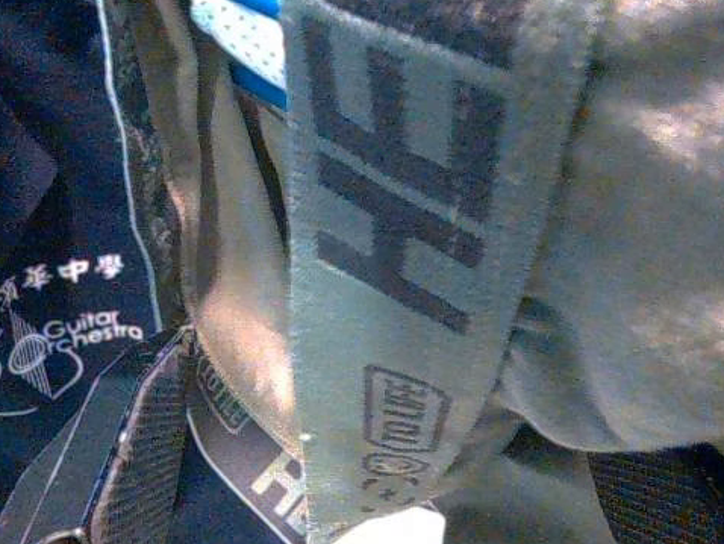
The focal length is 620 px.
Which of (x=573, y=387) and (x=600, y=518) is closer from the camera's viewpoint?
(x=573, y=387)

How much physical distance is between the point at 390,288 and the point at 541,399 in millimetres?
21

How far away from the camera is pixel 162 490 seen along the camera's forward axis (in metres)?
0.084

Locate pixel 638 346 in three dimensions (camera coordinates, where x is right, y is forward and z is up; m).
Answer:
(0.027, 0.062, -0.007)

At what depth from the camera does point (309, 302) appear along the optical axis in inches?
2.84

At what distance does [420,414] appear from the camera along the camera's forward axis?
0.072 meters

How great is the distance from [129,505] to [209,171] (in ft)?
0.186

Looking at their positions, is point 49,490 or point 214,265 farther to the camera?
point 214,265

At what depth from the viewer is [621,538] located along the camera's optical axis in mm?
89

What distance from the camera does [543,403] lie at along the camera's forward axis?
7.0 centimetres

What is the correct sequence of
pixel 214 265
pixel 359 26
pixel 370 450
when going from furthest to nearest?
1. pixel 214 265
2. pixel 370 450
3. pixel 359 26

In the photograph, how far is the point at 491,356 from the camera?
6.9 centimetres

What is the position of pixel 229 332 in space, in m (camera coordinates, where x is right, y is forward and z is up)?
(-0.025, 0.115, -0.011)

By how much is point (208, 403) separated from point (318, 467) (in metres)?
0.057

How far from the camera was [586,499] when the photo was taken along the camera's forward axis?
0.097 meters

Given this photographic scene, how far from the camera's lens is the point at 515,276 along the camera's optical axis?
64mm

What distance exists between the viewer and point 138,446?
0.252ft

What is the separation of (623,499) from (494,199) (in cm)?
5.4

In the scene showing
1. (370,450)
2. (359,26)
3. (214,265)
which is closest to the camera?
(359,26)

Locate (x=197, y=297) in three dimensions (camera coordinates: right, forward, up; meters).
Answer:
(-0.032, 0.116, -0.005)

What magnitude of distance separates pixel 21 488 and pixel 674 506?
3.15 inches

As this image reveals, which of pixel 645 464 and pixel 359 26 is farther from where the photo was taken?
pixel 645 464
